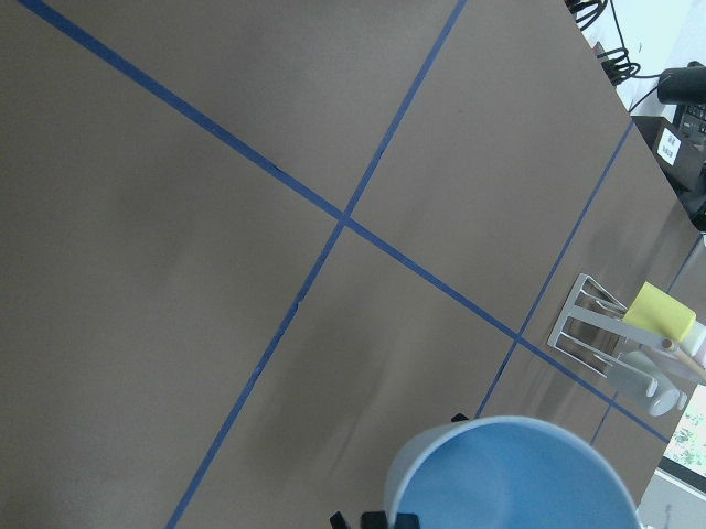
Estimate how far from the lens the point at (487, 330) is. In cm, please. 74.7
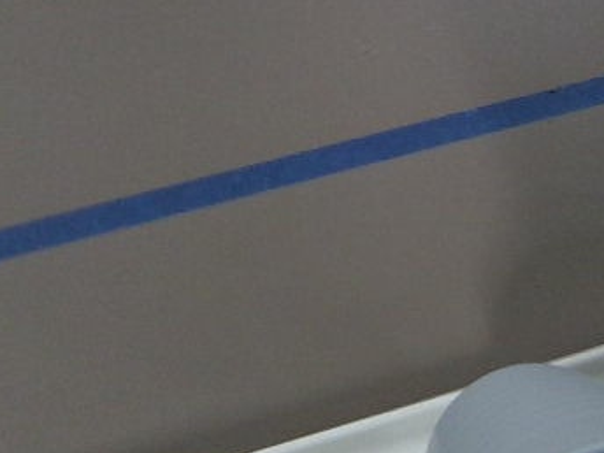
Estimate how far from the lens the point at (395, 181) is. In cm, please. 27.7
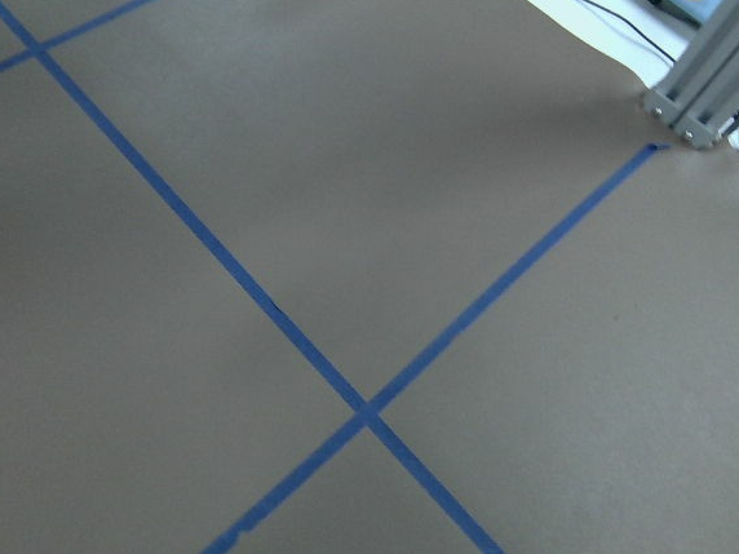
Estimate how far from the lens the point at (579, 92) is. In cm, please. 54.2
